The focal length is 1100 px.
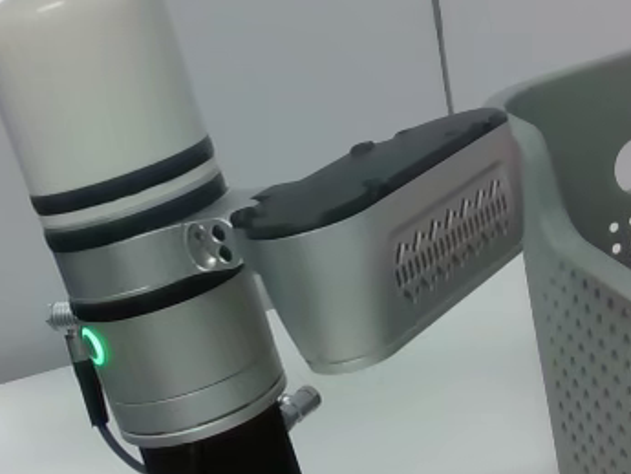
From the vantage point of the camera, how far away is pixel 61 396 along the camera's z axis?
2.412 ft

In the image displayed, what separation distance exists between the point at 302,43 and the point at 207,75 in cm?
6.9

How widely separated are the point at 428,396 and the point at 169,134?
350mm

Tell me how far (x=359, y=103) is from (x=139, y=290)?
48.4 cm

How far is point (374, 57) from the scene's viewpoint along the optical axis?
2.575 ft

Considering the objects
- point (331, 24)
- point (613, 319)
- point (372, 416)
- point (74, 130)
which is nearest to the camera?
point (74, 130)

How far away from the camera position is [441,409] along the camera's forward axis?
2.048 feet

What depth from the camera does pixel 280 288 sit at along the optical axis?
0.319 metres

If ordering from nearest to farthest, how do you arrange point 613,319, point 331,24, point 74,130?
point 74,130 → point 613,319 → point 331,24

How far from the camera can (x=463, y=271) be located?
13.68 inches

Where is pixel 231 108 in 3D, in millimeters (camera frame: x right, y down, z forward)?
(-59, -90, 781)

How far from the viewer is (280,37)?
770 millimetres

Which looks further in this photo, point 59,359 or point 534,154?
point 59,359

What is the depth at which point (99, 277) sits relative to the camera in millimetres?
334

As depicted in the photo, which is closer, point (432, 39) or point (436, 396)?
point (436, 396)

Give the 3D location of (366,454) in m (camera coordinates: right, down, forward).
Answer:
(0.028, 0.117, 0.596)

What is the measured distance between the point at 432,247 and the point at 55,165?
0.376 feet

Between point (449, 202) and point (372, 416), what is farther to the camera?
point (372, 416)

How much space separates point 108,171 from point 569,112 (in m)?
0.239

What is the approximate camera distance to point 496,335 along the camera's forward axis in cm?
69.6

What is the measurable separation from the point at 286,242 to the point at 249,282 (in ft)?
0.137

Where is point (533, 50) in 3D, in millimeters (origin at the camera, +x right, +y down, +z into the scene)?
(150, -129, 801)

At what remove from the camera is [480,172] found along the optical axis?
351mm
